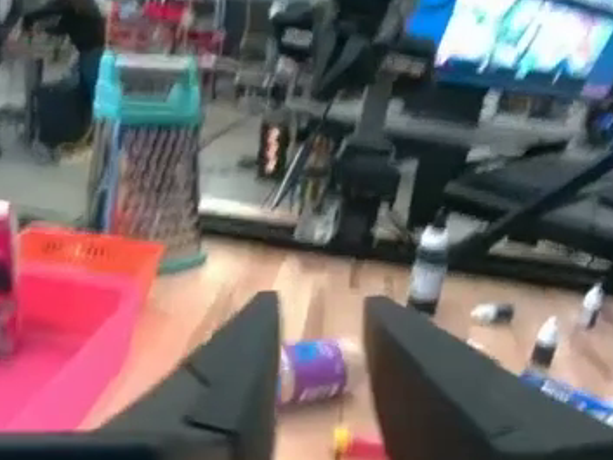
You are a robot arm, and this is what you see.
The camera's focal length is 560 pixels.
What's the camera's distance to point 351,313?
=> Approx. 51.5cm.
What's the camera's distance to point 219,254?
=> Approx. 59.3cm.
What's the camera's distance to point 448,313?
=> Approx. 53.8cm.
What's the camera's distance to point 158,146?
=> Approx. 61.4cm.
What's the camera's distance to point 101,302?
=> Approx. 42.4cm.
What's the camera's distance to point 395,280?
=> Approx. 58.6cm.
Estimate, in the real 3D scene, the distance from point 395,280 to point 351,313.
=> Approx. 9.0cm.
Point 596,202 is how far from the camera?
=> Approx. 87.3cm.
